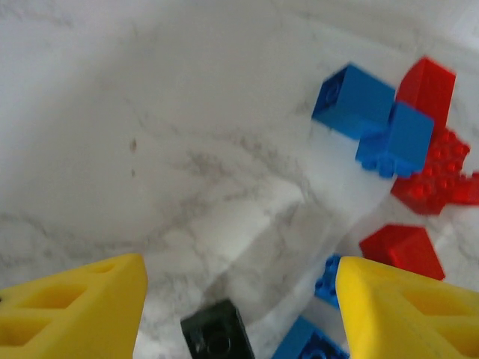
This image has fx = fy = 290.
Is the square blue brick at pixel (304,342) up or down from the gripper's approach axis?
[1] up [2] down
2
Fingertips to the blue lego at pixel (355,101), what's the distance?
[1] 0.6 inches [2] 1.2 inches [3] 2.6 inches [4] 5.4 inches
4
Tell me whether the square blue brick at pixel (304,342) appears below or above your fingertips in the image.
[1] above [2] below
2
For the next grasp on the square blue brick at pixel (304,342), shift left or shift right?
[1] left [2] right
2
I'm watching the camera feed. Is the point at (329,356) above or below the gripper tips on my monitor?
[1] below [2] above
1
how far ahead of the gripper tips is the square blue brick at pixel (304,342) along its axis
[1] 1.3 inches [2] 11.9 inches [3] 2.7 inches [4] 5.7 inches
1
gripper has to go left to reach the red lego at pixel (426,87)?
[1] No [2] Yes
1
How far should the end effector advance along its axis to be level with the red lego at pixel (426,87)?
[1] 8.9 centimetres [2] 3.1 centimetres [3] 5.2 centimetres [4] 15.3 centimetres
4
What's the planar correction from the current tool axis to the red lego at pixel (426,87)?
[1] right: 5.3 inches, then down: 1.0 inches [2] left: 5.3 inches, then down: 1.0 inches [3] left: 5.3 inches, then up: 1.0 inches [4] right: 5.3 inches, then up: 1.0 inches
4
